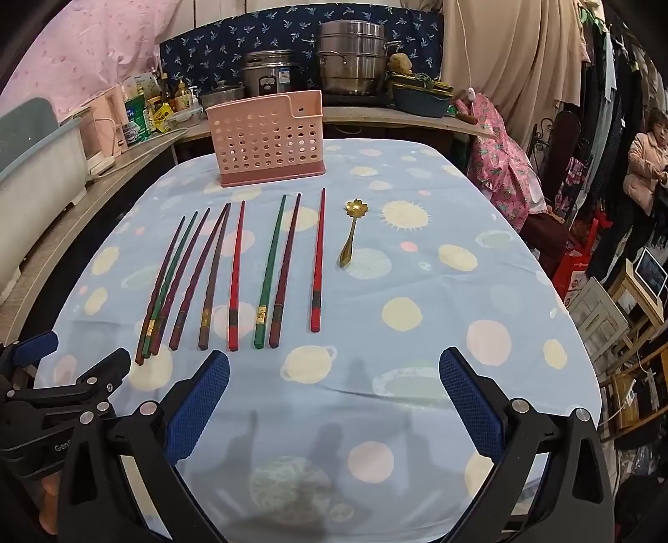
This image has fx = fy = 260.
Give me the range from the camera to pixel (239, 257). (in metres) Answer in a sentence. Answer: The z-distance from the camera to pixel (239, 257) is 0.274 m.
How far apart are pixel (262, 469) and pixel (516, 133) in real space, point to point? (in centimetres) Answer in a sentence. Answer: The Euclidean distance from pixel (262, 469) to pixel (516, 133) measures 161.3 cm.
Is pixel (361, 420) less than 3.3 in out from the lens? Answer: no
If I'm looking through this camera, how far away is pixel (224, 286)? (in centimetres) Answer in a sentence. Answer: From the viewpoint of this photo, pixel (224, 286) is 24.5 cm away.
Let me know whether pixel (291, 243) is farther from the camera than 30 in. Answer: no
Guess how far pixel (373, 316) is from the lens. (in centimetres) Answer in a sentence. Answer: Pixel (373, 316) has a depth from the camera of 21.9 cm.
